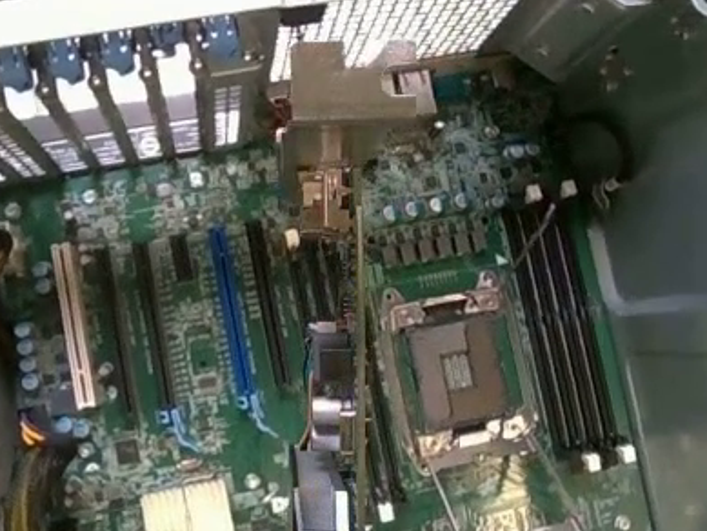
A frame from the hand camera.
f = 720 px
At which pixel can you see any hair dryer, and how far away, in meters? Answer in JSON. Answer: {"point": null, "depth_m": null}
